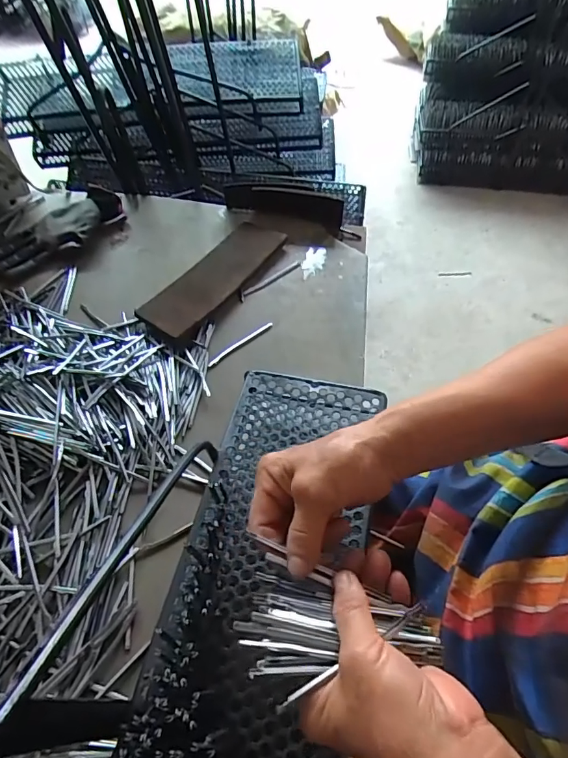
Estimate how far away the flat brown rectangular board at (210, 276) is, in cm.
65.7
